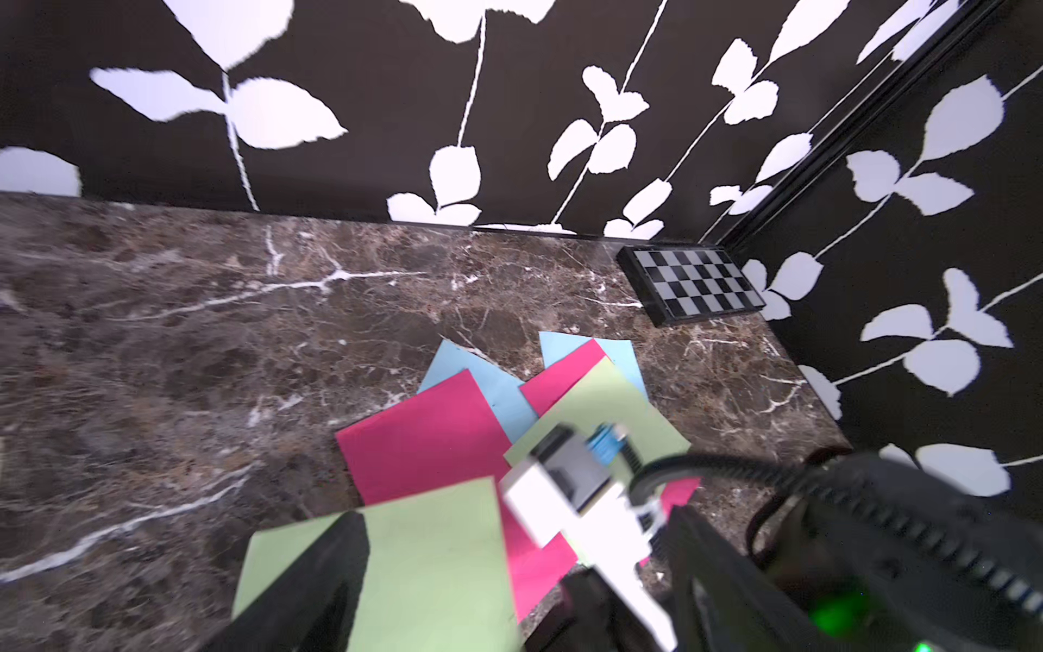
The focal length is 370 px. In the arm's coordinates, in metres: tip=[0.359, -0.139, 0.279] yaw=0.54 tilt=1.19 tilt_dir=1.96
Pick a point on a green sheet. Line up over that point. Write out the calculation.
Green sheet: at (465, 609)
Spot straight below the gripper: (394, 600)
Gap right in the image ≈ 0.020 m
Gap up in the image ≈ -0.012 m
Image right, in the arm's axes = (cos(yaw), sin(yaw)) = (cos(0.54), sin(0.54)) = (0.858, 0.514)
Image up, in the arm's axes = (-sin(yaw), cos(yaw)) = (-0.514, 0.858)
Move = gap right · image right + gap up · image up = 0.020 · (0.858, 0.514) + (-0.012) · (-0.514, 0.858) = (0.023, 0.000) m
Goal = tip + move = (0.359, -0.139) + (0.023, 0.000) = (0.382, -0.139) m
Length of the move = √(0.023² + 0.000²) = 0.023 m
Lined up already (within 0.02 m)? 0.023 ≥ 0.02, so no
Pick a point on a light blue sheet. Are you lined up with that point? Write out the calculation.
Light blue sheet: at (559, 345)
Spot straight below the gripper: (394, 600)
Gap right in the image ≈ 0.164 m
Gap up in the image ≈ 0.263 m
Image right, in the arm's axes = (cos(yaw), sin(yaw)) = (cos(0.54), sin(0.54)) = (0.858, 0.514)
Image up, in the arm's axes = (-sin(yaw), cos(yaw)) = (-0.514, 0.858)
Move = gap right · image right + gap up · image up = 0.164 · (0.858, 0.514) + 0.263 · (-0.514, 0.858) = (0.006, 0.310) m
Goal = tip + move = (0.359, -0.139) + (0.006, 0.310) = (0.365, 0.171) m
Length of the move = √(0.006² + 0.310²) = 0.310 m
Lined up (within 0.02 m)? 0.310 ≥ 0.02, so no
